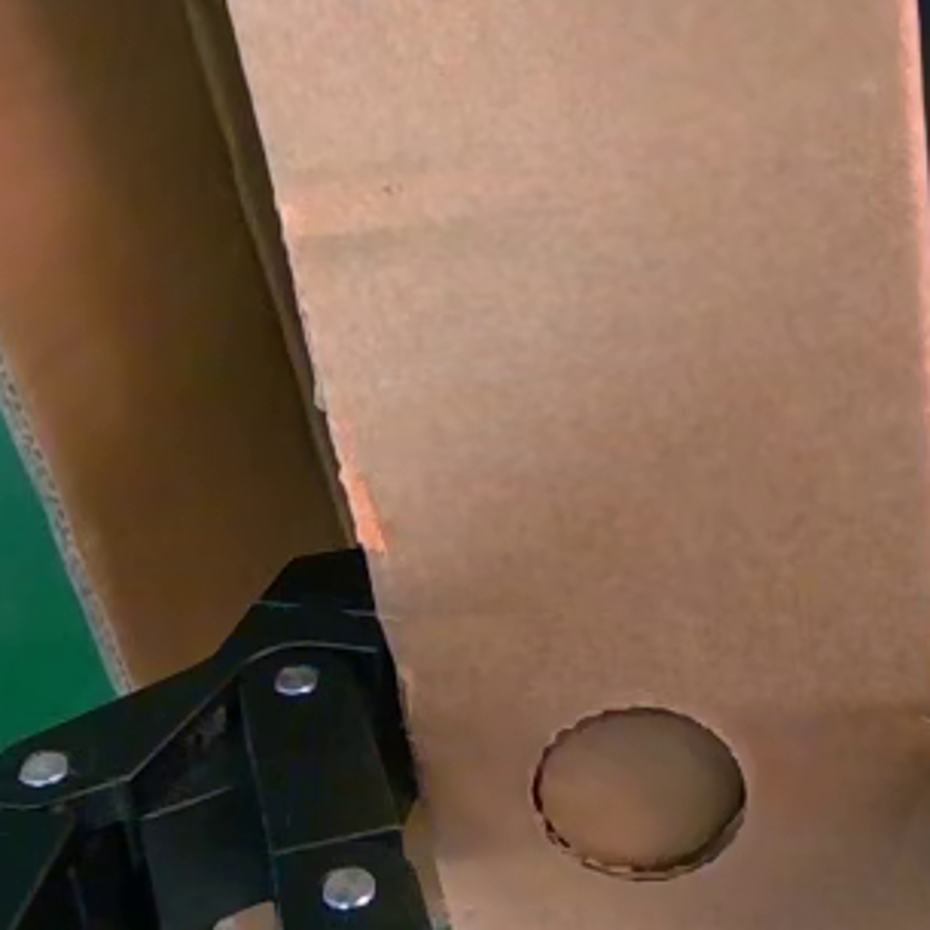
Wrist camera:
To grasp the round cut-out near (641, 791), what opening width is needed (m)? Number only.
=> 0.022
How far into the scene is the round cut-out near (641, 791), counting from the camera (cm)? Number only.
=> 13.5
